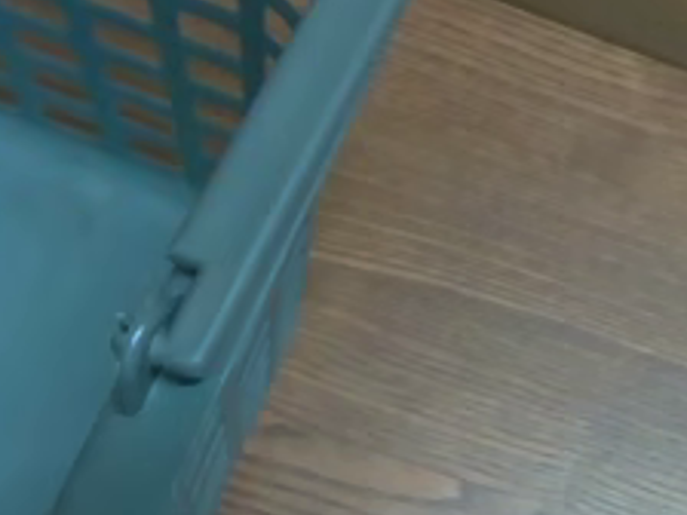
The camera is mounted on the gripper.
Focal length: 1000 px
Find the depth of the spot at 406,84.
Maybe 0.530 meters.

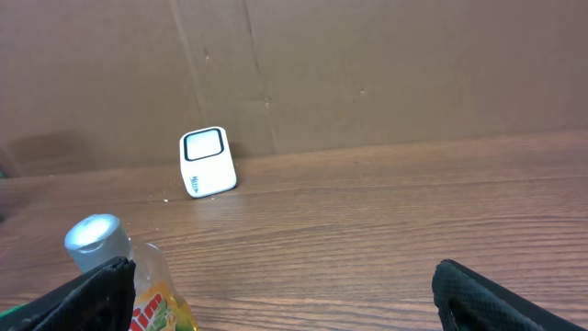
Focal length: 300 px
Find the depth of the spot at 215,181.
Maybe 0.528 meters.

